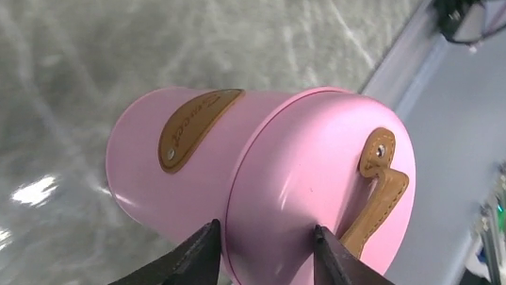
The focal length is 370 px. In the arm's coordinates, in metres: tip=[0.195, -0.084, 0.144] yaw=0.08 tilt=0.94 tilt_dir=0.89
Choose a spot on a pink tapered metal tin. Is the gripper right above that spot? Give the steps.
Pink tapered metal tin: pixel (291, 173)
Spot straight below the gripper: (265, 233)
Offset right in the image ~ -0.002 m
Offset up in the image ~ 0.028 m
Image right, in the arm's axes = (cos(yaw), sin(yaw)) = (cos(0.08), sin(0.08)) = (0.997, 0.080)
Image up, in the arm's axes = (-sin(yaw), cos(yaw)) = (-0.080, 0.997)
Move = offset right * image right + offset up * image up = -0.002 * (0.997, 0.080) + 0.028 * (-0.080, 0.997) = (-0.004, 0.028) m
Goal = tip + move = (0.195, -0.084) + (-0.004, 0.028) = (0.191, -0.056) m
Length of the move = sqrt((-0.004)**2 + 0.028**2) = 0.028 m
Lined up (within 0.02 m)? 0.028 >= 0.02, so no
